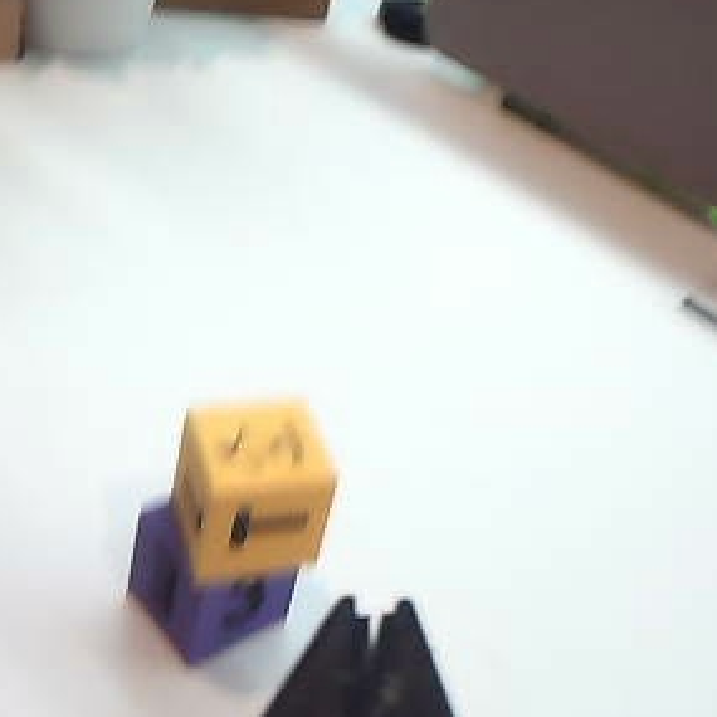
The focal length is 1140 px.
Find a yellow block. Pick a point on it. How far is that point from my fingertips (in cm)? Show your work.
Where the fingertips would meet: at (378, 648), depth ≈ 9.6 cm
Yellow block: at (255, 481), depth ≈ 43.7 cm
Ahead = object depth - fingertip depth = 43.7 - 9.6 = 34.1 cm
Right of the fingertips ≈ -7.9 cm
Down from the fingertips ≈ 6.9 cm
Straight-line distance = sqrt(ahead^2 + right^2 + down^2) = sqrt(34.1^2 + (-7.9)^2 + 6.9^2) = 35.7 cm
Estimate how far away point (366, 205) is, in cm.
86.5
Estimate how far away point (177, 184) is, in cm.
82.4
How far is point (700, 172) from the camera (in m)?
0.953
